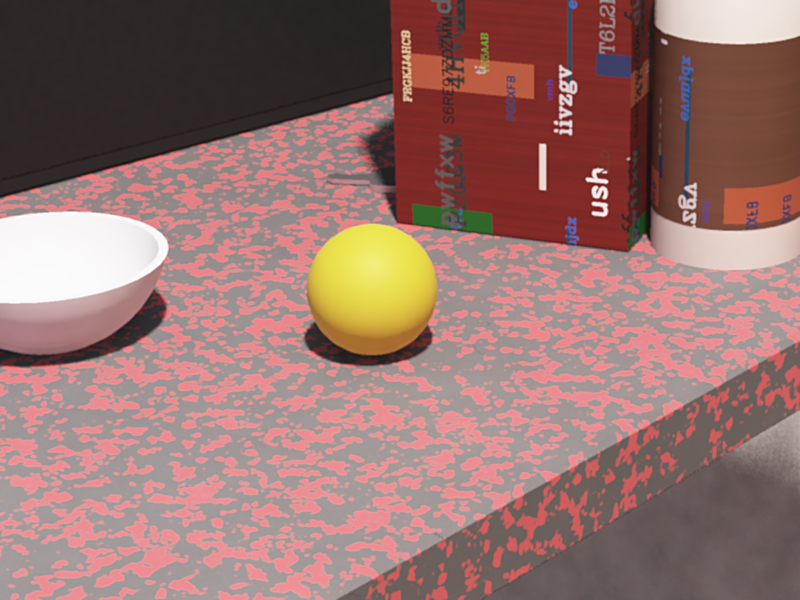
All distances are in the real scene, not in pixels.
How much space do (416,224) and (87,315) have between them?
6.57 inches

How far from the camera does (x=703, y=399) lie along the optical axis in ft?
2.286

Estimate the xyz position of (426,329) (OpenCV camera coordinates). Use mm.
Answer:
(9, 10, 744)

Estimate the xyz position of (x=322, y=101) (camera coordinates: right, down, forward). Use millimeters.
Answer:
(-34, -87, 965)

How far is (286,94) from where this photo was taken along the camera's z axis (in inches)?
37.41

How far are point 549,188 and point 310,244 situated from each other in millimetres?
91

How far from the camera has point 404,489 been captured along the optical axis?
637mm

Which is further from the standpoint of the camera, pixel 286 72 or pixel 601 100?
pixel 286 72

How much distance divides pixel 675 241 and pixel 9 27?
26.9 cm

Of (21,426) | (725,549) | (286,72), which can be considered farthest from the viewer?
(725,549)

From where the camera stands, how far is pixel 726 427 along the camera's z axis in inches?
28.01

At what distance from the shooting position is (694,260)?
789 mm

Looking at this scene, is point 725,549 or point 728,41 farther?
point 725,549

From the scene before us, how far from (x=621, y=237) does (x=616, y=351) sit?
3.52 inches

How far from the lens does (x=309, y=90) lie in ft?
3.142

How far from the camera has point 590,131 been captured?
2.600ft

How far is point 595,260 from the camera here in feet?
2.619
